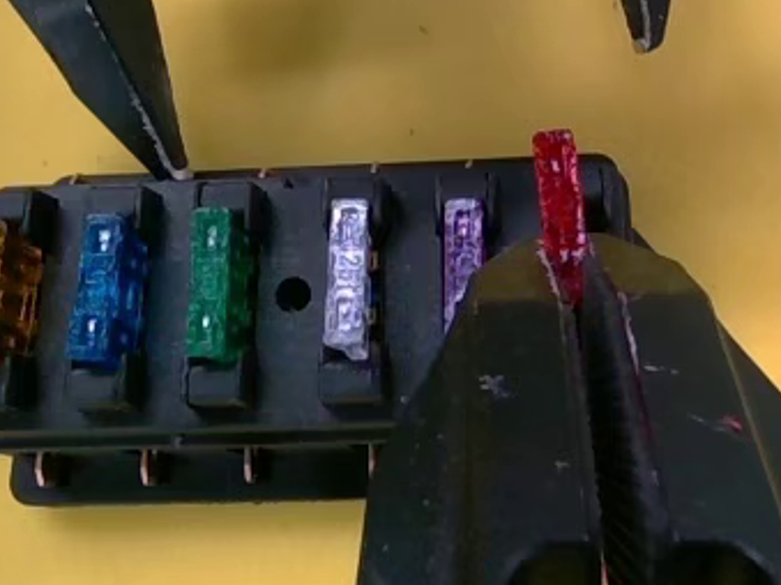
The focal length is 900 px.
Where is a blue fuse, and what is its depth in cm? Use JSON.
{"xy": [107, 316], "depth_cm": 11.3}
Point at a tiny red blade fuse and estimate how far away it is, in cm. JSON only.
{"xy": [558, 169], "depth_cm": 10.9}
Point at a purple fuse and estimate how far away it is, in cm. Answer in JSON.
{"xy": [461, 213], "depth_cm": 11.4}
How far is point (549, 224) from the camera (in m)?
0.10
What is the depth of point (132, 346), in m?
0.12
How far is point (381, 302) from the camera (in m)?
0.12
